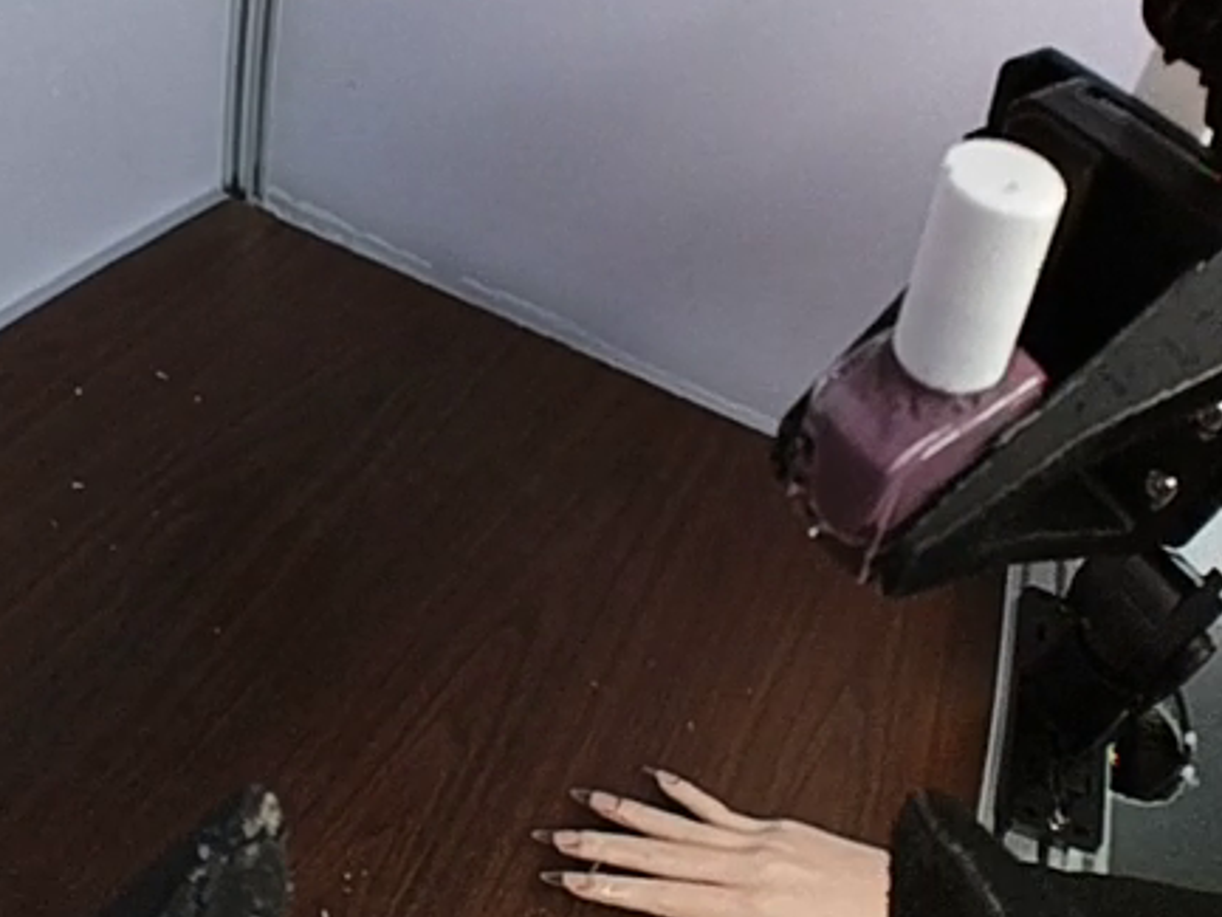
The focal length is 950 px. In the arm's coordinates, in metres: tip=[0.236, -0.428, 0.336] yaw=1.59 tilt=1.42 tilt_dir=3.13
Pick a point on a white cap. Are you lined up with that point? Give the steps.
White cap: pixel (997, 198)
Going straight down, the gripper lands: below the image
Offset right in the image ≈ 0.035 m
Offset up in the image ≈ 0.047 m
Image right, in the arm's axes = (cos(yaw), sin(yaw)) = (cos(1.59), sin(1.59)) = (-0.019, 1.000)
Image up, in the arm's axes = (-sin(yaw), cos(yaw)) = (-1.000, -0.019)
Move = offset right × image right + offset up × image up = 0.035 × (-0.019, 1.000) + 0.047 × (-1.000, -0.019) = (-0.048, 0.034) m
Goal = tip + move = (0.236, -0.428) + (-0.048, 0.034) = (0.188, -0.394) m
Distance to move = √((-0.048)² + 0.034²) = 0.059 m
Lined up (within 0.02 m)? 0.059 ≥ 0.02, so no
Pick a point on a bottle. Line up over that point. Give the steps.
Bottle: pixel (915, 402)
Going straight down, the gripper lands: below the image
Offset right in the image ≈ 0.038 m
Offset up in the image ≈ 0.052 m
Image right, in the arm's axes = (cos(yaw), sin(yaw)) = (cos(1.59), sin(1.59)) = (-0.019, 1.000)
Image up, in the arm's axes = (-sin(yaw), cos(yaw)) = (-1.000, -0.019)
Move = offset right × image right + offset up × image up = 0.038 × (-0.019, 1.000) + 0.052 × (-1.000, -0.019) = (-0.053, 0.037) m
Goal = tip + move = (0.236, -0.428) + (-0.053, 0.037) = (0.183, -0.391) m
Distance to move = √((-0.053)² + 0.037²) = 0.065 m
Lined up before the move (within 0.02 m)? 0.065 ≥ 0.02, so no
